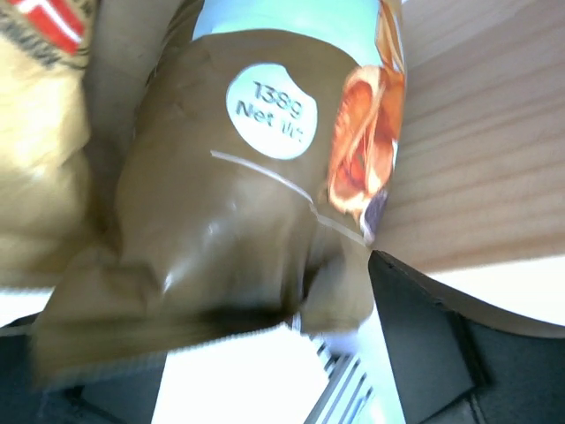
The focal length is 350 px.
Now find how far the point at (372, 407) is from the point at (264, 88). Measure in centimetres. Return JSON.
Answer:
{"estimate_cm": 63.3}
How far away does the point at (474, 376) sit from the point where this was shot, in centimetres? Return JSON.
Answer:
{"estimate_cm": 7.2}
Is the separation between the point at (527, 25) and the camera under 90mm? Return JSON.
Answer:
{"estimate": false}
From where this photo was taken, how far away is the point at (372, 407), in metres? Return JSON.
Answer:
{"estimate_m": 0.586}
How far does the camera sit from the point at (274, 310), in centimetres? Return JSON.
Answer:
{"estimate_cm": 11.4}
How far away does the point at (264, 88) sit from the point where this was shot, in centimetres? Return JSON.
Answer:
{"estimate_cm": 9.4}
